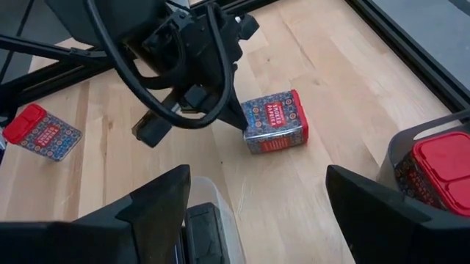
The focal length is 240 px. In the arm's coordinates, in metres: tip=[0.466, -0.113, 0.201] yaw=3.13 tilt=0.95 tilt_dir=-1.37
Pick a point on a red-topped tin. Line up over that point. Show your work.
Red-topped tin: pixel (23, 124)
Spot straight below the gripper: (295, 237)
Error right in the picture ≈ -0.384 m
Error up in the picture ≈ 0.160 m
Picture right, in the arm's axes = (cos(yaw), sin(yaw)) = (cos(3.13), sin(3.13)) = (-1.000, 0.012)
Picture up, in the arm's axes = (-sin(yaw), cos(yaw)) = (-0.012, -1.000)
Move = error right × picture right + error up × picture up = -0.384 × (-1.000, 0.012) + 0.160 × (-0.012, -1.000) = (0.382, -0.165) m
New position = tip + move = (0.466, -0.113) + (0.382, -0.165) = (0.848, -0.278) m
Length of the move = √(0.382² + (-0.165)²) = 0.416 m
Lined up before moving (within 0.02 m)? 0.416 ≥ 0.02, so no
